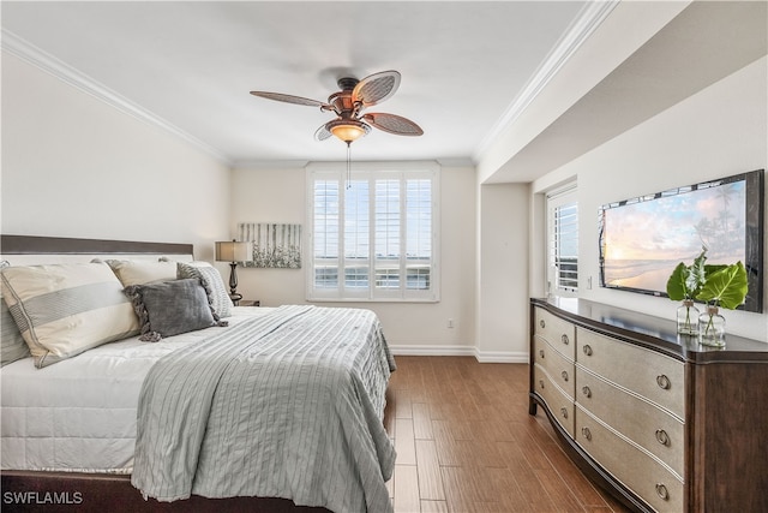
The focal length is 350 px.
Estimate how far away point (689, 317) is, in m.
1.634
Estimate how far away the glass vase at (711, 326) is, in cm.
145.1
